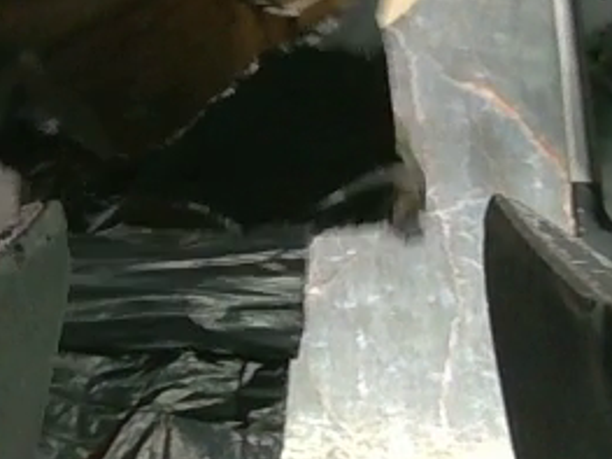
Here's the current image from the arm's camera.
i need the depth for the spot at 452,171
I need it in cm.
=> about 47.7 centimeters
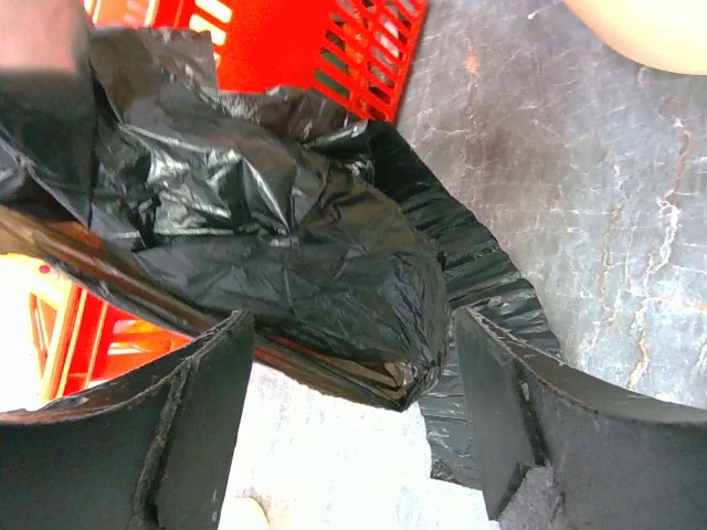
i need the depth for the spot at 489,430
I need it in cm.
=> about 11.3 centimeters
